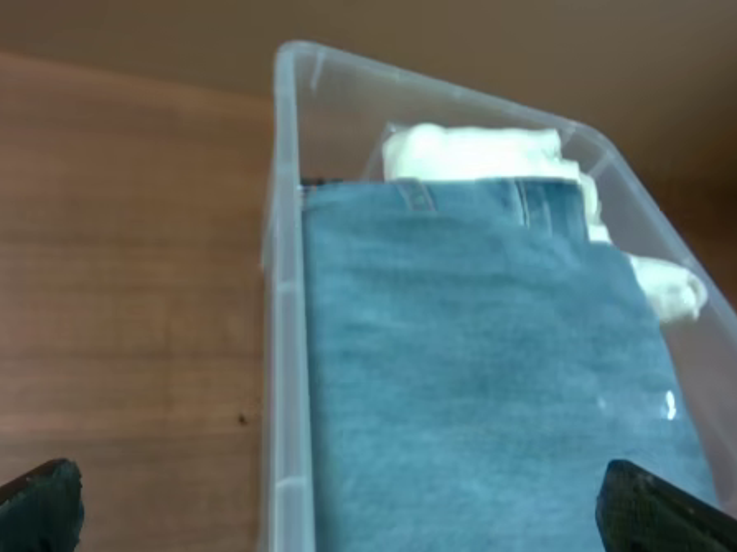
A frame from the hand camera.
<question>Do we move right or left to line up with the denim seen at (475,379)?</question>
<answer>right</answer>
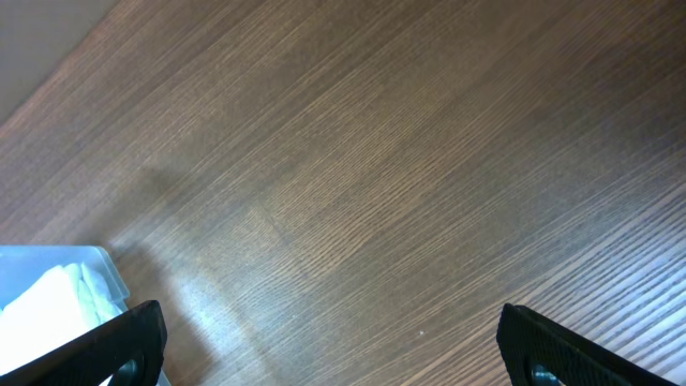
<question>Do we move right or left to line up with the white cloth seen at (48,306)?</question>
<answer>left</answer>
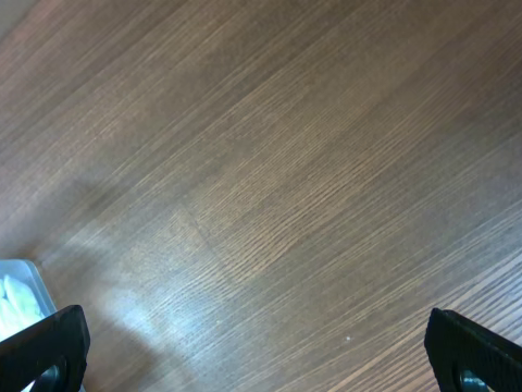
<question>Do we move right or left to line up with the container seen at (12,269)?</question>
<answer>left</answer>
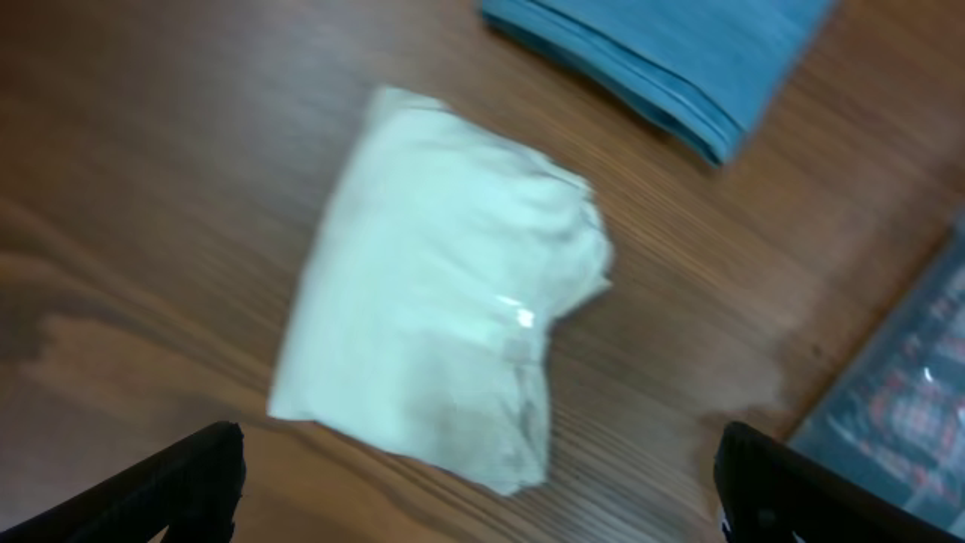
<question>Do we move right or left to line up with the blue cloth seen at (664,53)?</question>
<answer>right</answer>
